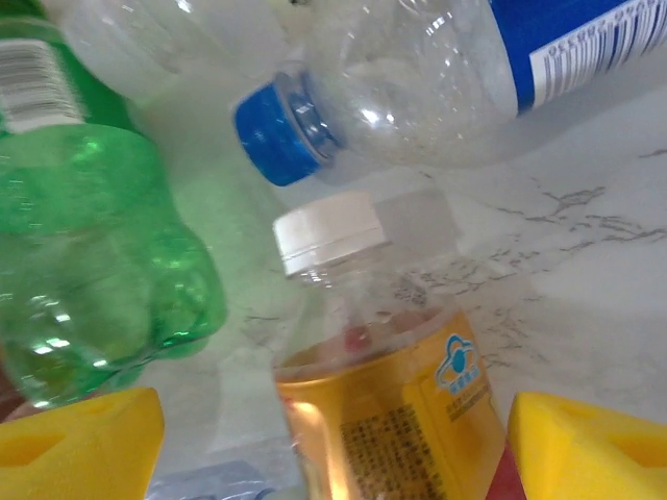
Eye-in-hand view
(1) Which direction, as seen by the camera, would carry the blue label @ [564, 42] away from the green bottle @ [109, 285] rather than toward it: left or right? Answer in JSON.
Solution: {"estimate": "right"}
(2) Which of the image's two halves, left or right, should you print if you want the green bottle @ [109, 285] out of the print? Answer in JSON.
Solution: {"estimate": "right"}
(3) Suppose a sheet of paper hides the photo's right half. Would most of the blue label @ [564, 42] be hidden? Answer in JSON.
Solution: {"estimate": "yes"}
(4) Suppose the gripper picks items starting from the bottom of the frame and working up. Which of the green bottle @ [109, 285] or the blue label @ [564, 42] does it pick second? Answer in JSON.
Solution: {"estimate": "the blue label"}
